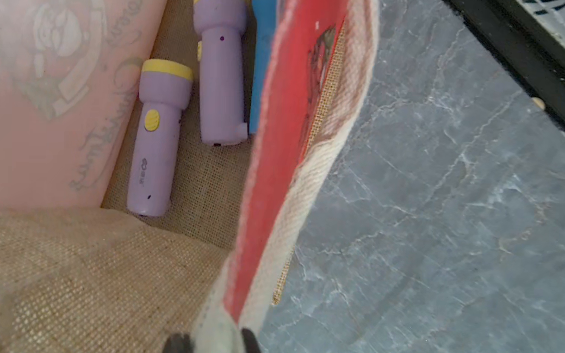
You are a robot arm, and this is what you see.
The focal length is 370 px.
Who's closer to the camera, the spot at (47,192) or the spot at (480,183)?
The spot at (47,192) is closer to the camera.

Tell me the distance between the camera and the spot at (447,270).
28.8cm from the camera.

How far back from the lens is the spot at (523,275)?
Roughly 28.2cm.

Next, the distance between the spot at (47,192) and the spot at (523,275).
Around 32.1cm, point to point.

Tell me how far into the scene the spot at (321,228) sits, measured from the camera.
About 30.0cm from the camera.

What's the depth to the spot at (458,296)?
Roughly 28.6cm.

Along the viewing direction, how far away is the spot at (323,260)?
Its depth is about 29.9cm.

